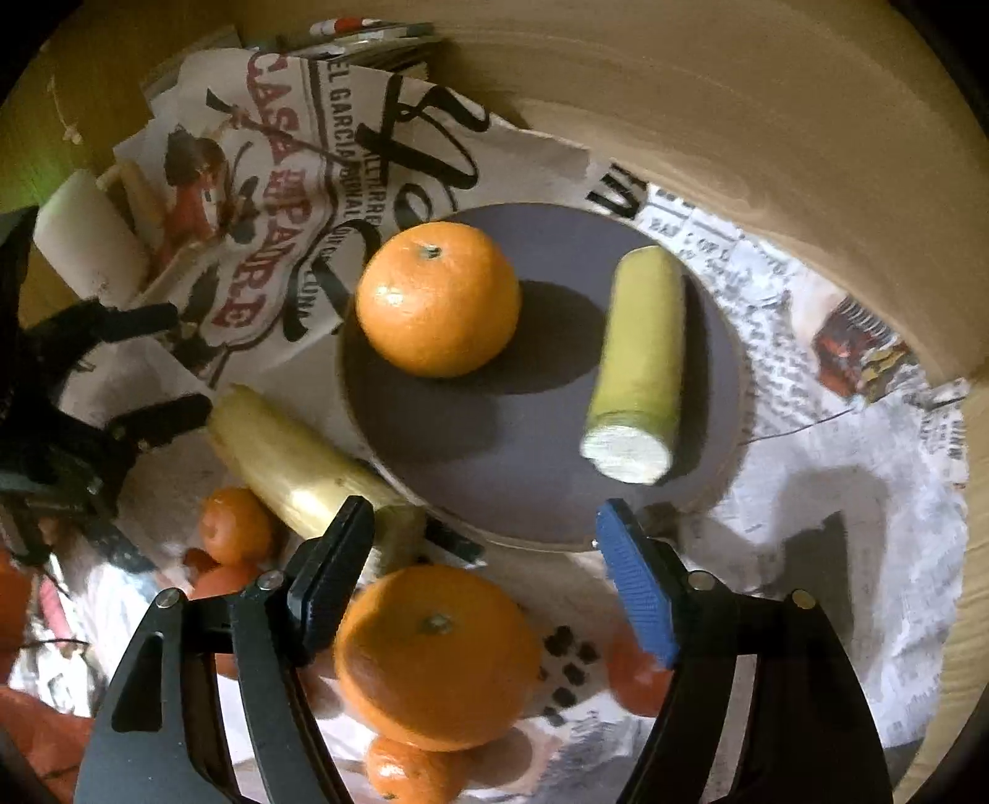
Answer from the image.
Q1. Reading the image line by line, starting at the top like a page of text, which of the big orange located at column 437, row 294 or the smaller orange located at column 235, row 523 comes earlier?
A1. The big orange

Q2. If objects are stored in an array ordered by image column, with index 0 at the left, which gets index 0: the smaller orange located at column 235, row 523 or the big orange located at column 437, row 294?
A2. The smaller orange

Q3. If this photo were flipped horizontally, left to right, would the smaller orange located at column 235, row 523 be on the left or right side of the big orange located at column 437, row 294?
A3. Right

